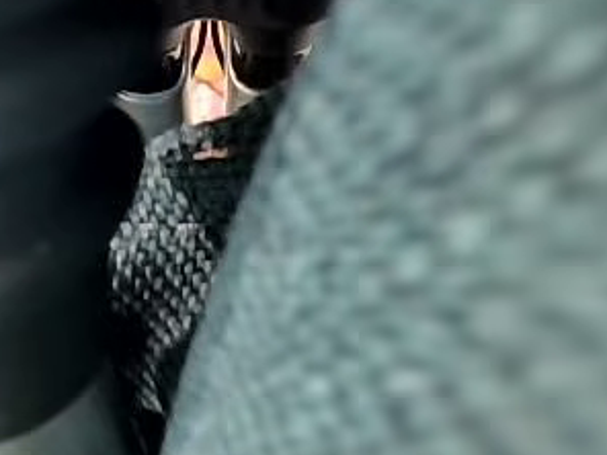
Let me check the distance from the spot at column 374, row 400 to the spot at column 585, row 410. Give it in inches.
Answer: 0.4 inches
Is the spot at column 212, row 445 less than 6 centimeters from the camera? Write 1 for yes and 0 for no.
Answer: 1
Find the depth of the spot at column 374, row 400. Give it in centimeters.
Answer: 3.7 centimeters
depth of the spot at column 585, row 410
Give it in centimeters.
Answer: 3.2 centimeters
